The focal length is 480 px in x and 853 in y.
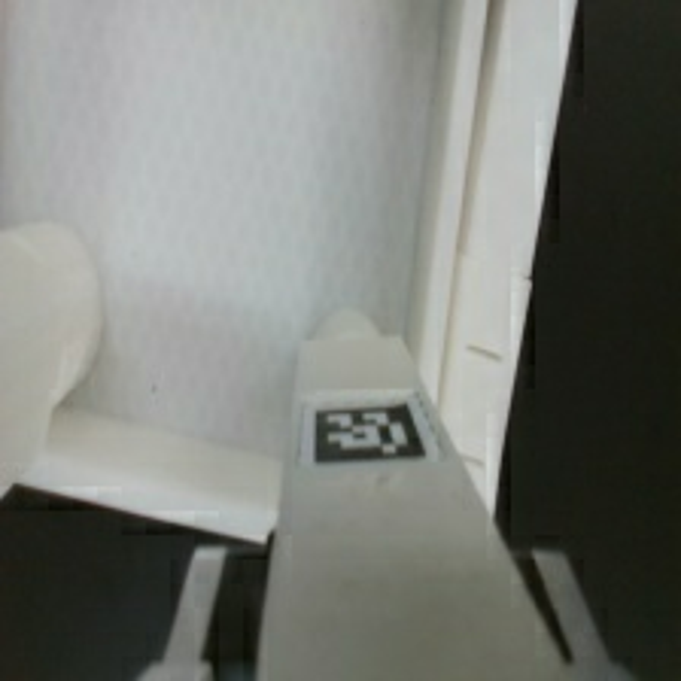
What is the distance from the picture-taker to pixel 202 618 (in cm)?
7.6

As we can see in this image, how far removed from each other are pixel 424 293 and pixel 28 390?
0.111m

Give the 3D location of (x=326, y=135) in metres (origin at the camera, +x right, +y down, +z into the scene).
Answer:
(-0.006, -0.039, 0.164)

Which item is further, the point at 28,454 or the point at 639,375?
the point at 639,375

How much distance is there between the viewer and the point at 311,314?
171 mm

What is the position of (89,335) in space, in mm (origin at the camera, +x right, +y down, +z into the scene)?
(-84, 0, 158)

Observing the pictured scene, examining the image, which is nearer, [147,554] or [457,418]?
[457,418]

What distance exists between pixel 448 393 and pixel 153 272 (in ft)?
0.336

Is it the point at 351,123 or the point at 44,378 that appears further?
the point at 351,123

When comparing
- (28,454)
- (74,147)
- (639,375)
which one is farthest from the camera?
(639,375)

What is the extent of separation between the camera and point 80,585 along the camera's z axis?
18.0 centimetres

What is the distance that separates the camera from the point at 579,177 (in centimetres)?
17.1

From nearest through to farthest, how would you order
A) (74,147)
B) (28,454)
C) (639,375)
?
(28,454)
(74,147)
(639,375)

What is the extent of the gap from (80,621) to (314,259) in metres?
0.118

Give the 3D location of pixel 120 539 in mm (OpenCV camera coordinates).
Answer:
(-84, 43, 179)

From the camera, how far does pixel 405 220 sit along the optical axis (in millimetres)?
169

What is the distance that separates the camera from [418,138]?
0.166 metres

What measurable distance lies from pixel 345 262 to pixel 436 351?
0.040m

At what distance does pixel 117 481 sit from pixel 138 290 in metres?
0.039

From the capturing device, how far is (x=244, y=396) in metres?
0.173

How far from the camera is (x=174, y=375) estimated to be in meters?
0.171

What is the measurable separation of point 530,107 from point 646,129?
62 millimetres

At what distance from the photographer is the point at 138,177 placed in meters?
0.163
